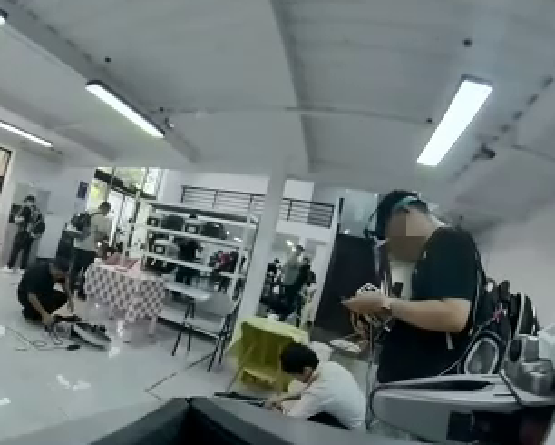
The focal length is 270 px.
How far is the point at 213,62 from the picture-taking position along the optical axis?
7.777ft

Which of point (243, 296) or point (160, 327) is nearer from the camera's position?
point (160, 327)

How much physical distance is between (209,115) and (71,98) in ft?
6.392

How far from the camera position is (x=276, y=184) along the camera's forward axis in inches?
169.06

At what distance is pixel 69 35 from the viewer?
1832 millimetres

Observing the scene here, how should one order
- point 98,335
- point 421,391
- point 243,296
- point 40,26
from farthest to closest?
point 243,296, point 98,335, point 40,26, point 421,391

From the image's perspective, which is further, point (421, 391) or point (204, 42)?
point (204, 42)

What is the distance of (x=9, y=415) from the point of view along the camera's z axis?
80.7cm

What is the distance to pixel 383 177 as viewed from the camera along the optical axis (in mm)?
4180

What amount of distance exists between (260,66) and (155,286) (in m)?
2.577

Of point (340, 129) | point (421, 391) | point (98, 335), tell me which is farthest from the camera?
point (340, 129)

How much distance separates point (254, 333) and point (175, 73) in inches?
104.70

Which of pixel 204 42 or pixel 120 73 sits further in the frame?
pixel 120 73

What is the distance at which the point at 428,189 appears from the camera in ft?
13.360

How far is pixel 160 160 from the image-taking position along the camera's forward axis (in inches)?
175.66

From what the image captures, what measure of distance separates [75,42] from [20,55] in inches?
30.94

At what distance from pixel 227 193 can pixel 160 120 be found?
2143 mm

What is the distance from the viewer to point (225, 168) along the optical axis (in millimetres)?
4551

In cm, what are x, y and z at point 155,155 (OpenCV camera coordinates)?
(-206.8, -124.3, 445.4)

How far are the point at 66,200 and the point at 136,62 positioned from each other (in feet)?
11.576

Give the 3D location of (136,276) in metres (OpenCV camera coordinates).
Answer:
(-1.547, 0.595, 2.725)

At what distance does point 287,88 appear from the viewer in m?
2.377

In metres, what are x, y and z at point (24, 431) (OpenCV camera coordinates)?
(-1.274, 1.120, 0.771)
